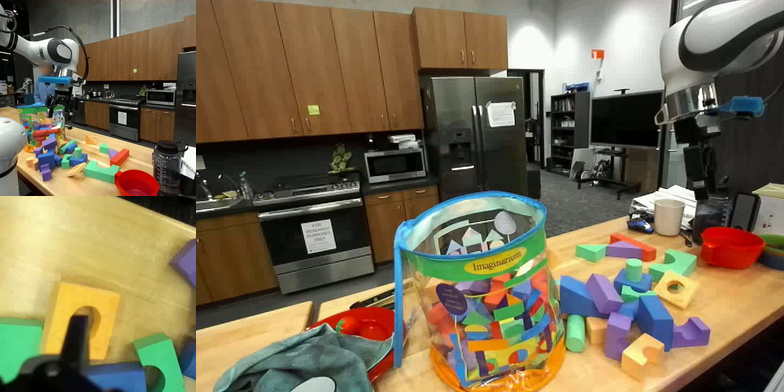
the notched green block at x=172, y=375 camera range - 16 in.
the spot at pixel x=193, y=331 distance from viewpoint - 18 in.
range the spot at pixel x=105, y=307 to the notched green block at x=172, y=375 - 4 in.
